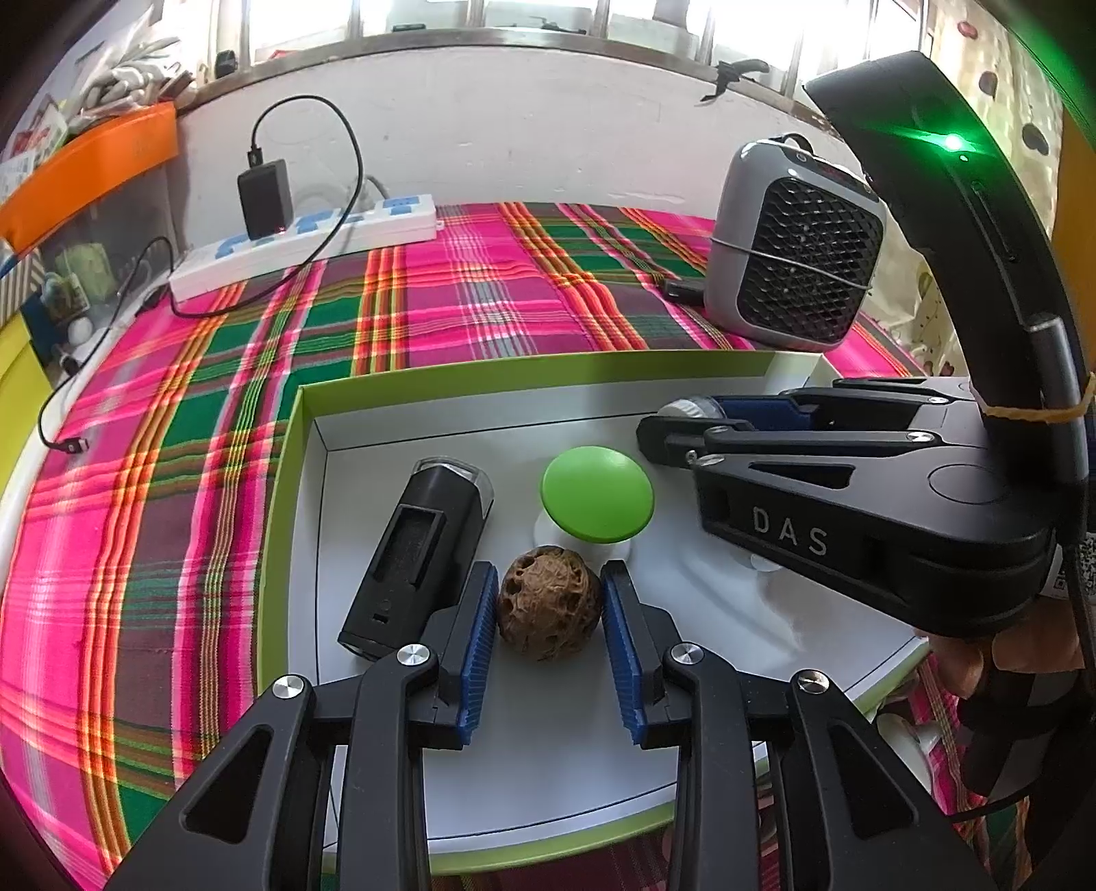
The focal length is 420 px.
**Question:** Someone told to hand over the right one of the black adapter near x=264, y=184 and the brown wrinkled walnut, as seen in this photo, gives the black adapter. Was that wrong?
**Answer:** Yes.

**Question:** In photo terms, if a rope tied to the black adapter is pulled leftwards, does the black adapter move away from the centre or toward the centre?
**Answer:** Away from the centre.

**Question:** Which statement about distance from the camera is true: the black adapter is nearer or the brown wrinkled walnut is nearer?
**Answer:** The brown wrinkled walnut is nearer.

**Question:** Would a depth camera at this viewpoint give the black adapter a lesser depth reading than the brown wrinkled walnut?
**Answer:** No.

